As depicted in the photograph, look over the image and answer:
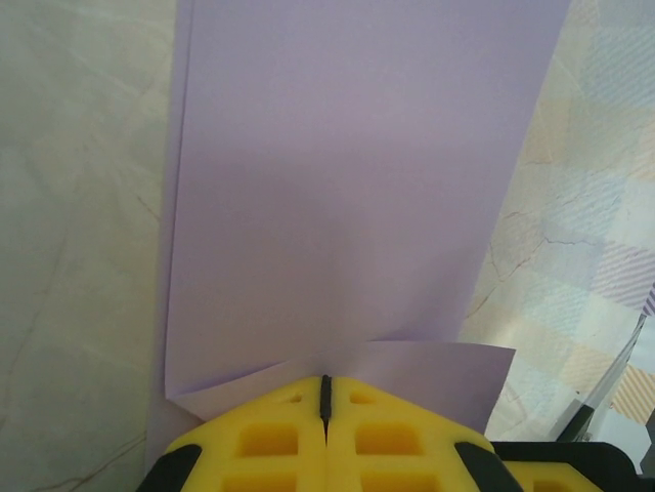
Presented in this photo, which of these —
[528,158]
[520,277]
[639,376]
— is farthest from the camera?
[639,376]

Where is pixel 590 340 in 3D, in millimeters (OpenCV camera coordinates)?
(214, 74, 317)

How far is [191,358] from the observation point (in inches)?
2.62

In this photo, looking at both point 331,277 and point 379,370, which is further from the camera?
point 379,370

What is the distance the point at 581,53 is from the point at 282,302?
127mm

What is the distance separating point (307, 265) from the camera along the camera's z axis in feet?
0.253

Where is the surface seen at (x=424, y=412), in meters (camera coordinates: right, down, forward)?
(0.019, 0.030, 0.072)

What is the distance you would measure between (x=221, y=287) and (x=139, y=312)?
0.013 meters

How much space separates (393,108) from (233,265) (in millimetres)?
43

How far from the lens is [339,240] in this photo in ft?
0.264

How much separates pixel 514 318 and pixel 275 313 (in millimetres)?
134

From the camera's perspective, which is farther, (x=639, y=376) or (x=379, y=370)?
(x=639, y=376)

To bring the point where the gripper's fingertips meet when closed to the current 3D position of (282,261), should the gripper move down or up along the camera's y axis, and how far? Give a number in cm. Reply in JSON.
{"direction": "up", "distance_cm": 3.3}

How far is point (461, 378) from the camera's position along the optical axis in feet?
0.386

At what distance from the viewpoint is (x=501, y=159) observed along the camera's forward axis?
0.378ft

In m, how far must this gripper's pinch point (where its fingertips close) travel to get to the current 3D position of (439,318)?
0.049

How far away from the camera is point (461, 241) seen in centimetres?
11.6

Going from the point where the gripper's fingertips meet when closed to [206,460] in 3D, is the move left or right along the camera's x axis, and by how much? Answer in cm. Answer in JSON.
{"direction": "left", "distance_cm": 1.8}

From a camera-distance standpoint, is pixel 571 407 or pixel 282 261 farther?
pixel 571 407

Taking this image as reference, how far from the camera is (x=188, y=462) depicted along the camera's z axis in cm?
5.8

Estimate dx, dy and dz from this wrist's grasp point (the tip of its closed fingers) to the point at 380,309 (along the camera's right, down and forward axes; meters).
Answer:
(0.014, -0.020, 0.006)

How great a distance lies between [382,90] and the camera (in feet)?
0.245

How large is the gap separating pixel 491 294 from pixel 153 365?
12.1 cm

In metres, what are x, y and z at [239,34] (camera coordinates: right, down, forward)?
(-0.011, -0.029, 0.054)

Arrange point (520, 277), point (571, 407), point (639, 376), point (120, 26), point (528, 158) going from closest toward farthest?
point (120, 26) → point (528, 158) → point (520, 277) → point (571, 407) → point (639, 376)

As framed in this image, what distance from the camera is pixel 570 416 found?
15.30 inches

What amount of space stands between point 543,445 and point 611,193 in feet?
0.533
